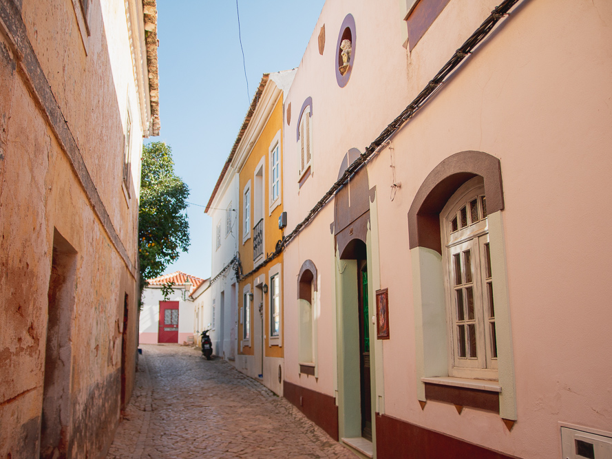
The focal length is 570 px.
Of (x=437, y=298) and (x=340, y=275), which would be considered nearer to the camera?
(x=437, y=298)

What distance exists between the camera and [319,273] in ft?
29.6

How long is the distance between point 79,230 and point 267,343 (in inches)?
346

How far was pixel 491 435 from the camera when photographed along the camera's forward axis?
395cm

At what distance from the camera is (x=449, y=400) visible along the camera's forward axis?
458cm

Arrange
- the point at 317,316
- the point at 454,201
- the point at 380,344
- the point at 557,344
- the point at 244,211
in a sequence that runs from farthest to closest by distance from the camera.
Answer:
the point at 244,211 → the point at 317,316 → the point at 380,344 → the point at 454,201 → the point at 557,344

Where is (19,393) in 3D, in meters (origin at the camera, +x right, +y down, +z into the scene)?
(-1.52, 0.87, 3.00)

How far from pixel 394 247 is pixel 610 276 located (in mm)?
2973

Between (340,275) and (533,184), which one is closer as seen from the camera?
(533,184)

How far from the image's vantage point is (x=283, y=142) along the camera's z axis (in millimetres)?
12025

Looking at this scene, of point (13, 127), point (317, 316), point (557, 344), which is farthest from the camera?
point (317, 316)

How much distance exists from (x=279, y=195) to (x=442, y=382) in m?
8.18

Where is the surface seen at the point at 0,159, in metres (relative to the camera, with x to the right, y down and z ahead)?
(-1.38, -0.32, 2.56)

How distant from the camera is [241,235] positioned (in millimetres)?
16983

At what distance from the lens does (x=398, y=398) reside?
5.61 metres

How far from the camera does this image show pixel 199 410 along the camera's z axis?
10582 mm

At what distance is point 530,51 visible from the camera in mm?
3678

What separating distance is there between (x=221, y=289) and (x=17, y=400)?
18149 millimetres

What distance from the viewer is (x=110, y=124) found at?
673 centimetres

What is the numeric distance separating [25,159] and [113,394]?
5.57 metres

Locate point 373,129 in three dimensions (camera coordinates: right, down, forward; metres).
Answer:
(0.78, -1.16, 6.65)

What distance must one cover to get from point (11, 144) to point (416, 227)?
3532mm

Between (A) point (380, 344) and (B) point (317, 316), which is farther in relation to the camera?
(B) point (317, 316)
